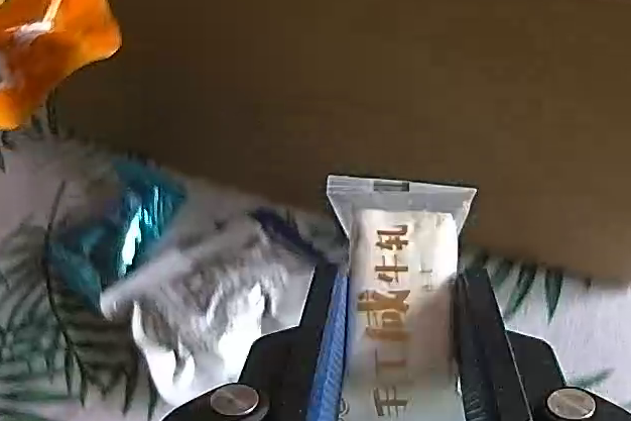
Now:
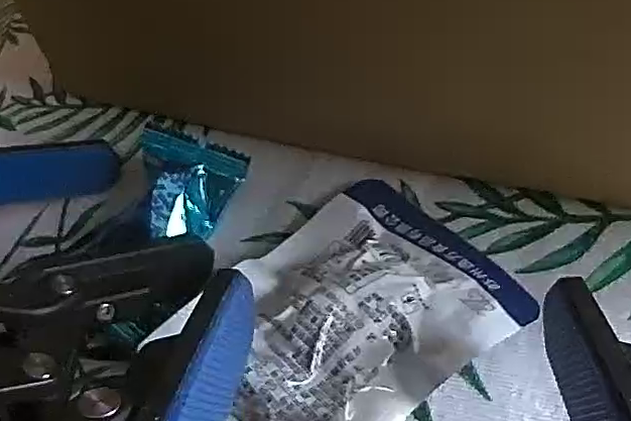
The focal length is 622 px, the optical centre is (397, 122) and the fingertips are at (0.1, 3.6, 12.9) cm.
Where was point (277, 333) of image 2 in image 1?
[190, 294]
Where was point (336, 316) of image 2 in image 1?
[226, 286]
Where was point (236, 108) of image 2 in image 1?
[182, 150]
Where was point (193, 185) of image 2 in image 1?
[149, 200]
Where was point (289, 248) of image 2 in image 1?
[204, 246]
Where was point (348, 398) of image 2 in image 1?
[224, 334]
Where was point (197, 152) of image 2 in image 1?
[151, 177]
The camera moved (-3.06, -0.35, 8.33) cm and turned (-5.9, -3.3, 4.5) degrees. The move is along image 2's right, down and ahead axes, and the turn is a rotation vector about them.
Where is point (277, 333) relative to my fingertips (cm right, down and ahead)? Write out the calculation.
Match in image 1: (190, 294)
Lens distortion: large, but it has little effect on this depth
Without the rotation = (190, 294) rotated by (5.9, 3.3, -4.5) degrees = (244, 238)
Parallax in y = 238 − 333 = -95 px
Pixels from centre = 238 − 122 = 116 px
Depth = (focal length × move down − pixels from centre × move ahead) ÷ parallax = (622 × (-0.35) − 116 × 8.33) ÷ (-95) = (-217.7 − 966.28) ÷ (-95) = -1183.98 ÷ (-95) = 12.5 cm
Right of the camera ≈ -2.5 cm
Down from the camera ≈ 4.4 cm
From the fingertips = (right, down, depth) − fingertips = (-2.5, 4.4, 12.5) − (0.1, 3.6, 12.9) = (-2.6, 0.8, -0.4) cm
If I closed now, would that point be between the fingertips? maybe
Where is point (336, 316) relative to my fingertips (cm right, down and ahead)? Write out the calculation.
Match in image 1: (226, 286)
Lens distortion: too large to triangulate
Depth ≈ 13.3 cm
Right of the camera ≈ -1.4 cm
Down from the camera ≈ 4.3 cm
From the fingertips = (right, down, depth) − fingertips = (-1.4, 4.3, 13.3) − (0.1, 3.6, 12.9) = (-1.5, 0.7, 0.4) cm
If I closed now, would that point be between the fingertips? yes
